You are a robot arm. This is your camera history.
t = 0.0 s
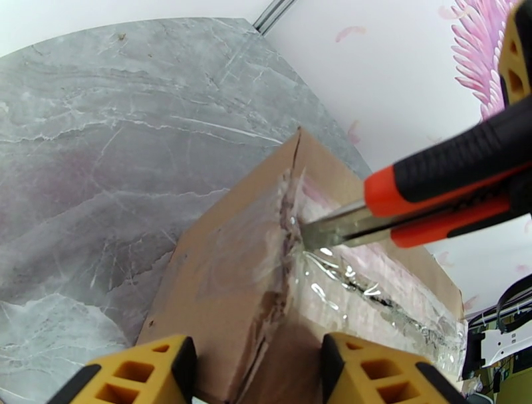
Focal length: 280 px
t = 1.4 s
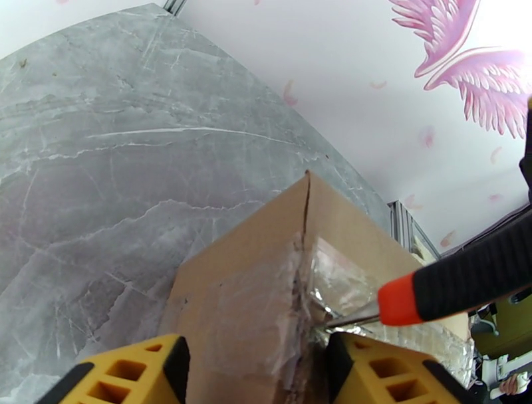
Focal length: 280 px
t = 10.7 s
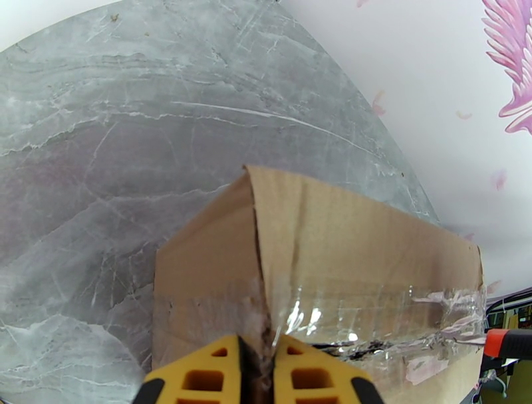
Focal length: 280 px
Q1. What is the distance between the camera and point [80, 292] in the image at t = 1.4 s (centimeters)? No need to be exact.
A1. Somewhere near 18 centimeters.

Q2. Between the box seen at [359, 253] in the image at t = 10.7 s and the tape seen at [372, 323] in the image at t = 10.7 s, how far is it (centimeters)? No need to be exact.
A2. Around 3 centimeters.

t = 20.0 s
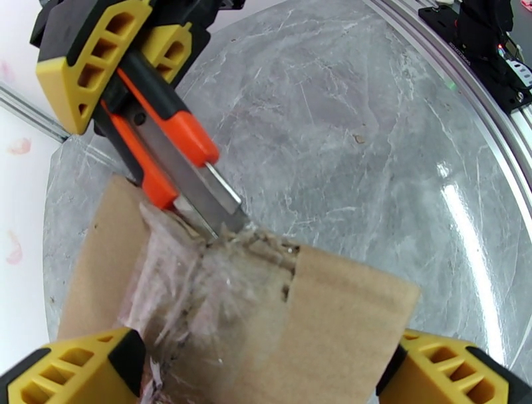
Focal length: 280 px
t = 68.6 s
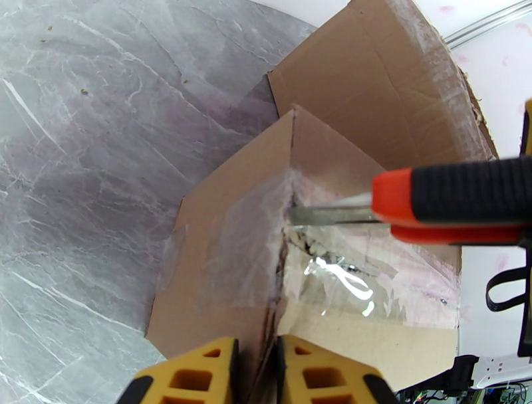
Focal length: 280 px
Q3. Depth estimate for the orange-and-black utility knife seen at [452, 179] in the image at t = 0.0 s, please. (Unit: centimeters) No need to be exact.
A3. Roughly 5 centimeters from the viewpoint.

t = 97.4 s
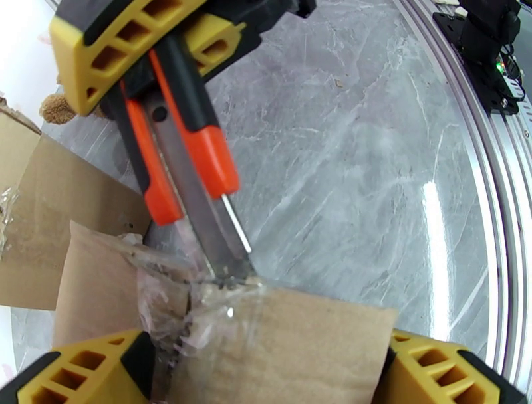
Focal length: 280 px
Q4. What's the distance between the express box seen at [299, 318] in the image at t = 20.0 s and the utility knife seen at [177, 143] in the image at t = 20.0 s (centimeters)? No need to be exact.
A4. Looks like 6 centimeters.

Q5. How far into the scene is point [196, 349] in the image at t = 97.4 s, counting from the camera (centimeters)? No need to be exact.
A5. Somewhere near 7 centimeters.

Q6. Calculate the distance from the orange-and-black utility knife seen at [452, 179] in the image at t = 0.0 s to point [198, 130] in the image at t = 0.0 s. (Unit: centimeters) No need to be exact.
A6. Straight line: 30 centimeters.

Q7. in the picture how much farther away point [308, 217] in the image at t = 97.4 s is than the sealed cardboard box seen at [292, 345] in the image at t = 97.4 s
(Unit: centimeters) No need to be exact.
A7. I'd say 18 centimeters.

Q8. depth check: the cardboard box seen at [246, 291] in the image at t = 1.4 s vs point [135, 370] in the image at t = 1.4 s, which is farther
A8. The cardboard box seen at [246, 291] in the image at t = 1.4 s.

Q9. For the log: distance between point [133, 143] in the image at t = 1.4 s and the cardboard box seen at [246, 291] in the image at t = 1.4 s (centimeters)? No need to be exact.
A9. Straight line: 23 centimeters.

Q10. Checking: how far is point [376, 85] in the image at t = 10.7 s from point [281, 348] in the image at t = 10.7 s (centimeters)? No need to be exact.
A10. The distance is about 58 centimeters.

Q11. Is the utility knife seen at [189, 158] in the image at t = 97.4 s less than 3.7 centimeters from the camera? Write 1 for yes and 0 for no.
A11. 0

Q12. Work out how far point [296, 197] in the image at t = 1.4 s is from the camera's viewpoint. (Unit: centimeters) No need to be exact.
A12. About 12 centimeters from the camera.

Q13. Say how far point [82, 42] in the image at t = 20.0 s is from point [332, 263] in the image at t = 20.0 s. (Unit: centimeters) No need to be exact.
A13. They're about 11 centimeters apart.

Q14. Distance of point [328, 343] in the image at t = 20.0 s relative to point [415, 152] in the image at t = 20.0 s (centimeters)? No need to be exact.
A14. Estimated: 22 centimeters.

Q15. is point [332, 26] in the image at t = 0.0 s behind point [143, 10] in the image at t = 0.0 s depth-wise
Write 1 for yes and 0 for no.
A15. 1

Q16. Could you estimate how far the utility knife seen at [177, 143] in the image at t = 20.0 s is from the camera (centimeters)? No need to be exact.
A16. Maybe 9 centimeters.

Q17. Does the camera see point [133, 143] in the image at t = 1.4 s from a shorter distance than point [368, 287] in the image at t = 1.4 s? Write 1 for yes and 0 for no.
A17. 0

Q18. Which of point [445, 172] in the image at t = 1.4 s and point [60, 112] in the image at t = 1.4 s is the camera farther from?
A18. The farther one is point [445, 172] in the image at t = 1.4 s.

